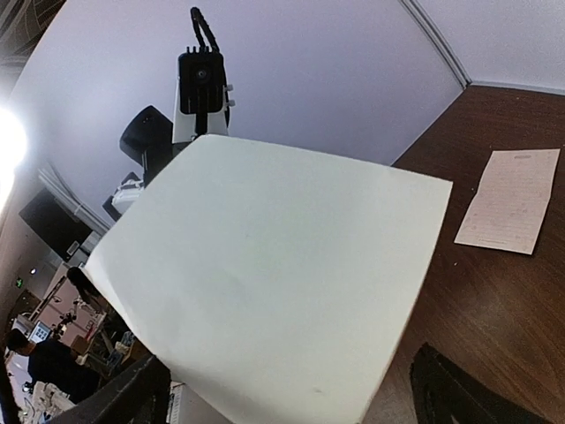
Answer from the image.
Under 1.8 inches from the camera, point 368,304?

no

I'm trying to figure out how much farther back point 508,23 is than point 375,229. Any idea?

12.1 inches

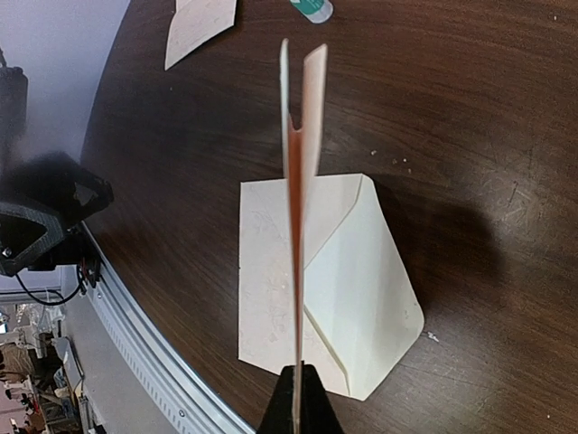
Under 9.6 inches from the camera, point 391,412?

yes

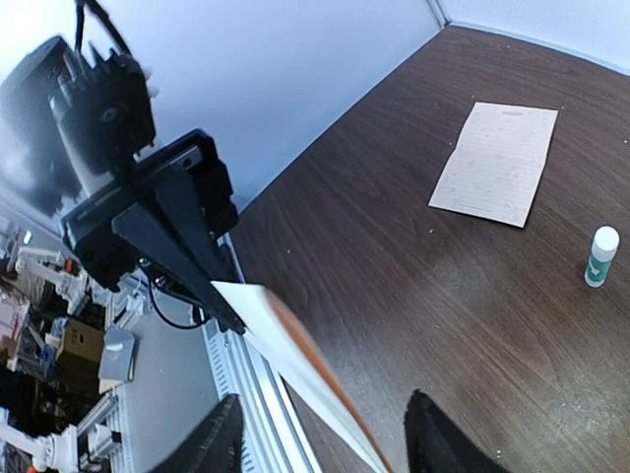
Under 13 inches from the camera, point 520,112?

no

